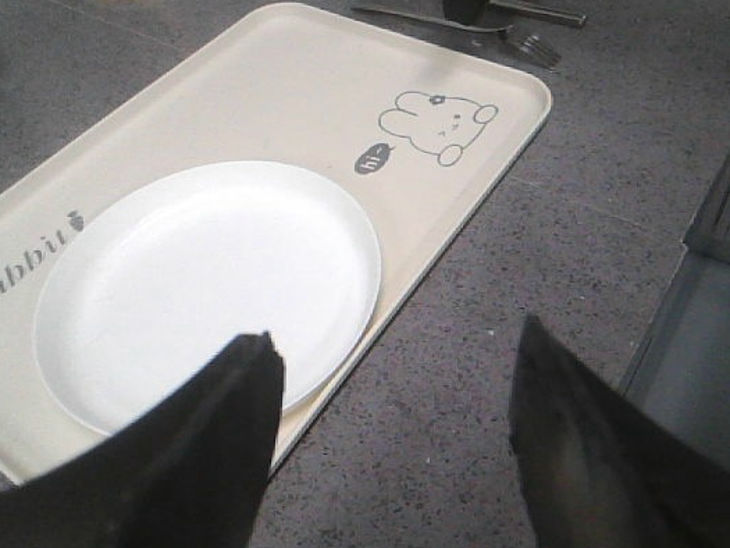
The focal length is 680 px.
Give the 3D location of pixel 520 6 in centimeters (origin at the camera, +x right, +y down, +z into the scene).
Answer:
(12.5, -21.5, 53.3)

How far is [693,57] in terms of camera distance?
0.470 m

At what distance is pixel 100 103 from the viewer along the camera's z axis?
51.9 cm

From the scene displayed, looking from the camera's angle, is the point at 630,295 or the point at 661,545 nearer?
the point at 661,545

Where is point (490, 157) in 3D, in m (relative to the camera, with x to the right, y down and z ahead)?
(0.080, -0.074, 0.430)

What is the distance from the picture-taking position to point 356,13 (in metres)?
0.556

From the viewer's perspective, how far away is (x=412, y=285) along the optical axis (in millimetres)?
370

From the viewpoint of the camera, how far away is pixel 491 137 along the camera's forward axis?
442 millimetres

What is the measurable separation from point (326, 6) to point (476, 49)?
14.5cm

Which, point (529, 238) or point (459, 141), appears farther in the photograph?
point (459, 141)

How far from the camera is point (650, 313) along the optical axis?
35.0 centimetres

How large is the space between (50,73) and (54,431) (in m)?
0.330

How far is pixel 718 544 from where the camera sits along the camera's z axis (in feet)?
0.211

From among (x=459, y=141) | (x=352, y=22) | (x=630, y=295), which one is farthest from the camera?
(x=352, y=22)

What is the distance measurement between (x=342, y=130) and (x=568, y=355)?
0.378 metres

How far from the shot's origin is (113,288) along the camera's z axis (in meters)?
0.396

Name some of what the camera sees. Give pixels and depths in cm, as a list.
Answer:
- fork [531, 47]: 49.8 cm
- chopsticks [508, 6]: 53.6 cm

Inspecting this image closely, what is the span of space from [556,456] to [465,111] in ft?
1.274
